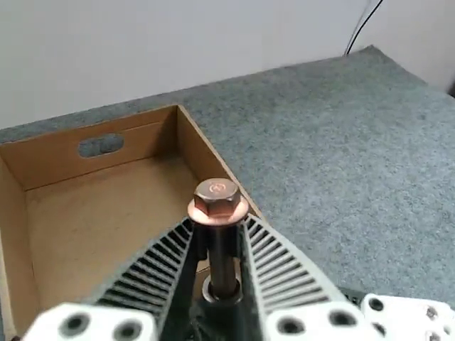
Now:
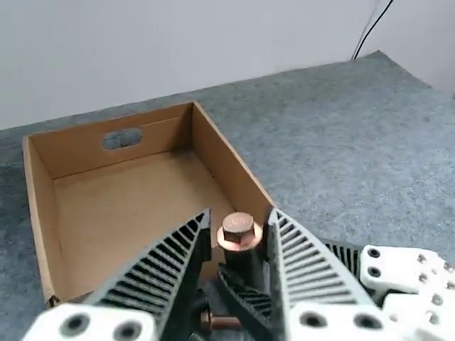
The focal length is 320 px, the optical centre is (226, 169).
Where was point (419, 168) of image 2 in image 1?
[415, 170]
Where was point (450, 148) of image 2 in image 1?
[446, 148]
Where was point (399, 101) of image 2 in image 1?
[393, 98]
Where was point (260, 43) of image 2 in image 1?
[249, 39]
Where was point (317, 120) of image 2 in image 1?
[309, 120]
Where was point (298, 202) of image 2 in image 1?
[290, 210]
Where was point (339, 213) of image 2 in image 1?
[333, 221]
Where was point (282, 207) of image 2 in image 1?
[273, 216]
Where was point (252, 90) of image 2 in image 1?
[241, 89]
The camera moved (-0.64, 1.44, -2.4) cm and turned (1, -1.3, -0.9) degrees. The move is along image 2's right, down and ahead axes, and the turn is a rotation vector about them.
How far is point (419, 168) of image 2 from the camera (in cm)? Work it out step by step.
Match in image 1: (415, 170)
Lens distortion: small
With the camera's turn undone = (415, 170) rotated by (-1, 1.3, 0.9) degrees = (425, 179)
Parallax in y = 179 - 168 = 11 px
Pixels from centre = 179 - 169 = 10 px
Depth = (focal length × move down - pixels from centre × move ahead) / parallax = (320 × 1.44 - 10 × (-2.4)) / 11 = (460.8 - (-24)) / 11 = 484.8 / 11 = 44.1 cm
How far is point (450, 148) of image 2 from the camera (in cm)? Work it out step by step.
Match in image 1: (446, 148)
Lens distortion: small
With the camera's turn undone = (446, 148) rotated by (-1, 1.3, 0.9) degrees = (457, 157)
Parallax in y = 157 - 148 = 9 px, too small to triangulate
Depth ≈ 48.5 cm
